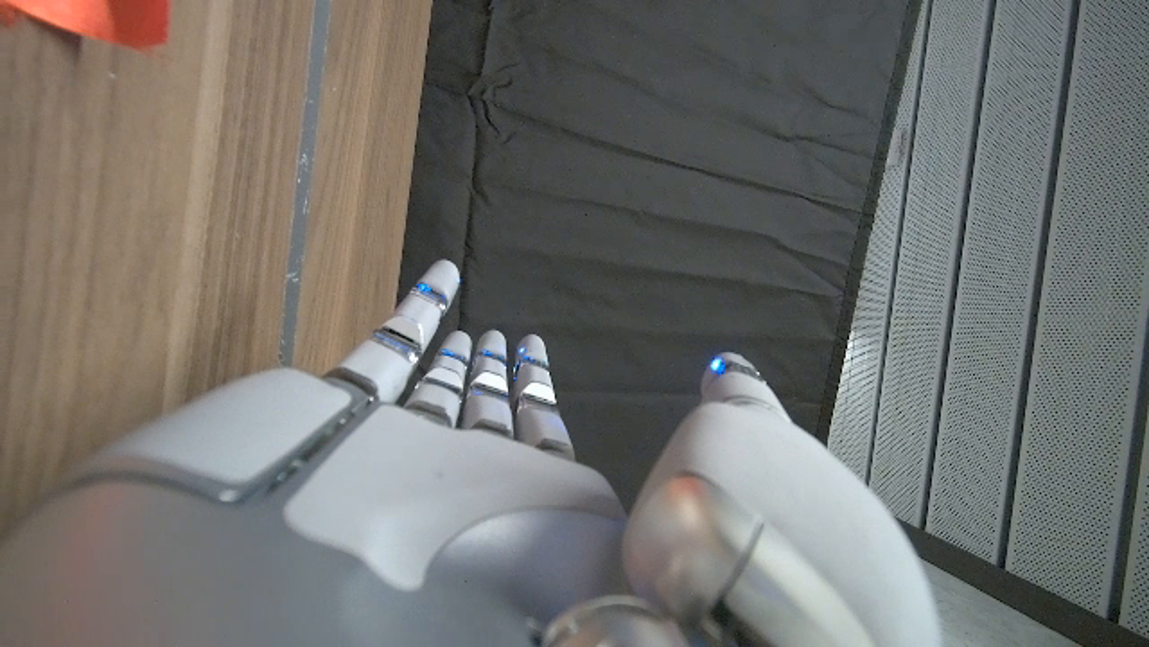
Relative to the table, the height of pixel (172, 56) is 0.000 metres.
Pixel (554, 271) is 0.206 metres above the table.
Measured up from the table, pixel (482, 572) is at 0.120 metres.
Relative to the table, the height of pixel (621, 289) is 0.327 metres.
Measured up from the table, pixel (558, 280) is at 0.215 metres.
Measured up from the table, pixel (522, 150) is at 0.131 metres.
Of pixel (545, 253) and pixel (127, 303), pixel (127, 303) is lower.
